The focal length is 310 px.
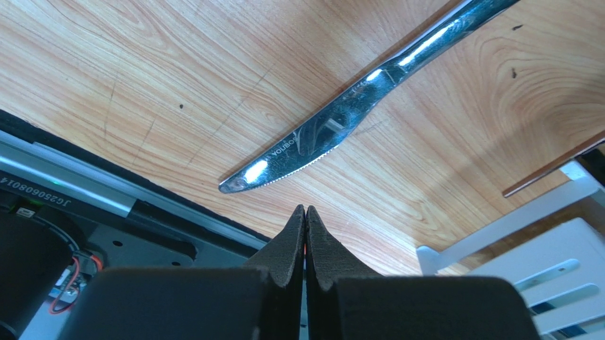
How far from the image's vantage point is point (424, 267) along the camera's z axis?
0.21 m

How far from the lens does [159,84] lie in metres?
0.14

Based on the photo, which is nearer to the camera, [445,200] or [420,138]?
[420,138]

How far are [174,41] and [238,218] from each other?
113 millimetres

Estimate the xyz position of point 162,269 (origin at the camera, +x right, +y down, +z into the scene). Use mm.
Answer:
(-16, 11, 34)

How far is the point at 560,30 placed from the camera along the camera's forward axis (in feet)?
0.40

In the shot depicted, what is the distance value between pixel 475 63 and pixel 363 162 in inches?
2.74

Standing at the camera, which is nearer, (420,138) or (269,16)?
(269,16)

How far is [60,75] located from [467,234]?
248 mm

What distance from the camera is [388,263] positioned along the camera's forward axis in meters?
0.23

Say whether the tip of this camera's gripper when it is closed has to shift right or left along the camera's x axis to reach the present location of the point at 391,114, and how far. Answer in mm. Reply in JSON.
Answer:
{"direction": "right", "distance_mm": 41}

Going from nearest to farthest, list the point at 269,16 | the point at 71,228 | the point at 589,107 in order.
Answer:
the point at 269,16 → the point at 589,107 → the point at 71,228

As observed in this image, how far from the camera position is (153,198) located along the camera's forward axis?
7.89 inches

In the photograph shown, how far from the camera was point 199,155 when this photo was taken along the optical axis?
0.545ft

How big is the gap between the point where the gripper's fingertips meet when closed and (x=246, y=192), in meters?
0.05

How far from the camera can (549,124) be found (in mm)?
149

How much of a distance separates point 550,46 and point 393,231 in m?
0.13

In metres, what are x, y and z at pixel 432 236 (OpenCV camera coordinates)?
(0.087, 0.044, 0.211)

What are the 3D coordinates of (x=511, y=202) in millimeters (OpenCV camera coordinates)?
(126, 18, 188)

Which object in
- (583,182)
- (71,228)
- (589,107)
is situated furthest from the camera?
(71,228)

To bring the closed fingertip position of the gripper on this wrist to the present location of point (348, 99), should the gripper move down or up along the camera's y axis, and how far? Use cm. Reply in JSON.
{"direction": "up", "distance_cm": 5.2}

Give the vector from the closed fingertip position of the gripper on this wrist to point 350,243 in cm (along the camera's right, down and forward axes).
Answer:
(3.1, 3.1, 6.9)

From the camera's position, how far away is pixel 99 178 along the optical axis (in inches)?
7.53

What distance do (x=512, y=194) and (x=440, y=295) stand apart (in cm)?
18.2

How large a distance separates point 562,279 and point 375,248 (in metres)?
0.10

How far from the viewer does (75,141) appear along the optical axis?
0.524 ft
